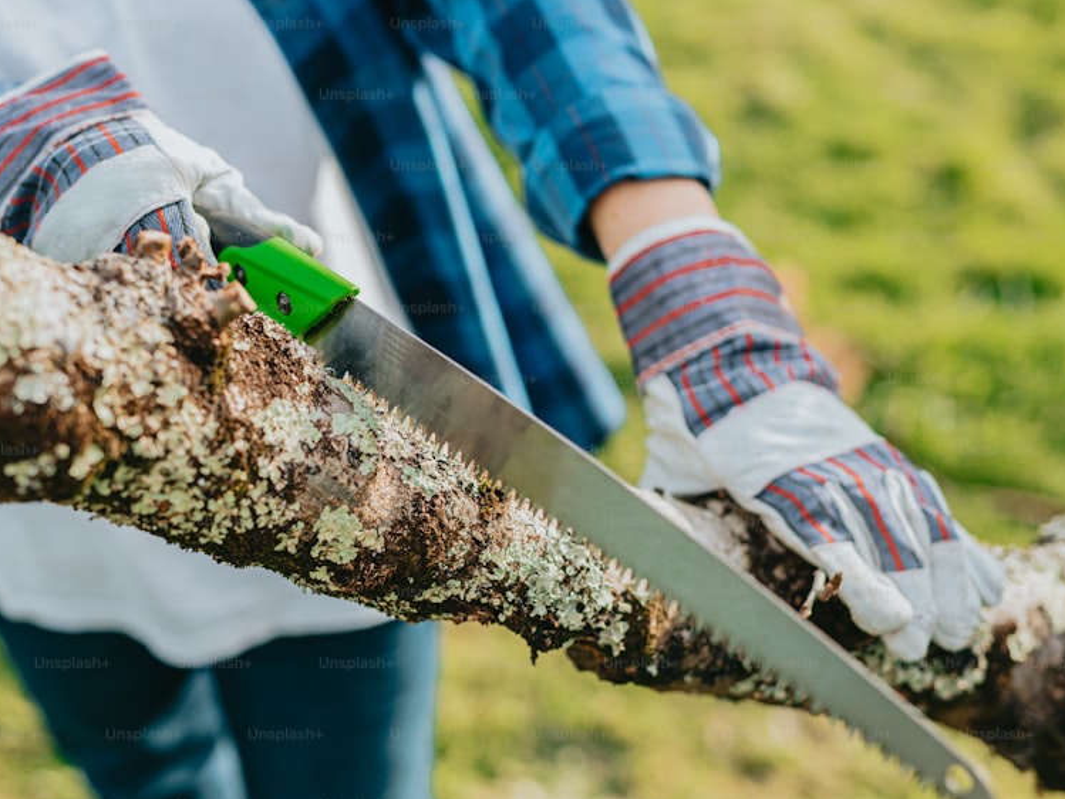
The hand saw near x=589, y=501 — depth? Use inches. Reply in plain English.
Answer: It's about 27.4 inches away.
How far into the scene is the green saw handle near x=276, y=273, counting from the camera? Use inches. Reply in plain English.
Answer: It's 25.9 inches away.
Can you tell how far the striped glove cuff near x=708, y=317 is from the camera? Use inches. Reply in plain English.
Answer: Approximately 29.9 inches.
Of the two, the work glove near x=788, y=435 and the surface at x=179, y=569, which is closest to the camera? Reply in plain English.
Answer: the work glove near x=788, y=435
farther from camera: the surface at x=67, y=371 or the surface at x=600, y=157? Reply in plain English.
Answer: The more distant is the surface at x=600, y=157.
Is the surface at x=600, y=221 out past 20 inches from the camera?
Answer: yes
